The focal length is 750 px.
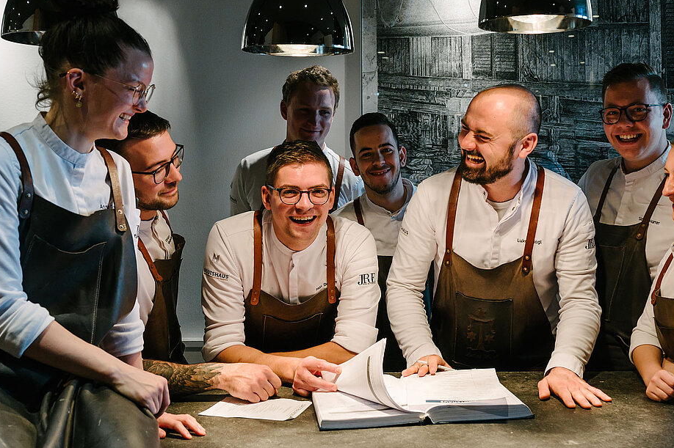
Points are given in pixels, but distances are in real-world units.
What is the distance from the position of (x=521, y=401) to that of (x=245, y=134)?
8.00 feet

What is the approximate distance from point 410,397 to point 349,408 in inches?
7.0

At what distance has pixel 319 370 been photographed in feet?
6.93

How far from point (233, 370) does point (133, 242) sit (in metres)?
0.56

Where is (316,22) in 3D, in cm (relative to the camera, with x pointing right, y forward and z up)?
(-6, 208, 57)

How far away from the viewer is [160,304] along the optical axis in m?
2.53

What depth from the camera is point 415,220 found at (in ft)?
8.94

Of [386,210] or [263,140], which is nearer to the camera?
[386,210]

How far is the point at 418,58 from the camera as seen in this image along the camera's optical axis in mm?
3788

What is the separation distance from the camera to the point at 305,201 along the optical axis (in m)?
2.52

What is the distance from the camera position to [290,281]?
258cm

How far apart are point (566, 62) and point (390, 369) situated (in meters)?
1.84

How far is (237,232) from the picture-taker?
8.62 ft

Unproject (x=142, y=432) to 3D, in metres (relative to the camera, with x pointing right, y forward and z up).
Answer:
(-0.37, 1.43, -0.39)

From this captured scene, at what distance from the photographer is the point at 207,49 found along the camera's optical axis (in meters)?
3.97

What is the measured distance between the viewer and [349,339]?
247cm

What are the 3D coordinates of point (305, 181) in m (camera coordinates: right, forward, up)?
(-0.11, 2.52, 0.14)

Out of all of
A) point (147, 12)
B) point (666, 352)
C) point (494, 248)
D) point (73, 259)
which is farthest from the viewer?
point (147, 12)

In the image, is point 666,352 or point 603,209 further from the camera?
point 603,209

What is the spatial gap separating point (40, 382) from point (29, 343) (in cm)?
11

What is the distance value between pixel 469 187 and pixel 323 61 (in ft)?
4.82

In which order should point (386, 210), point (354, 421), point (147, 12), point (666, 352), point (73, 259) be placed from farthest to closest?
point (147, 12), point (386, 210), point (666, 352), point (354, 421), point (73, 259)
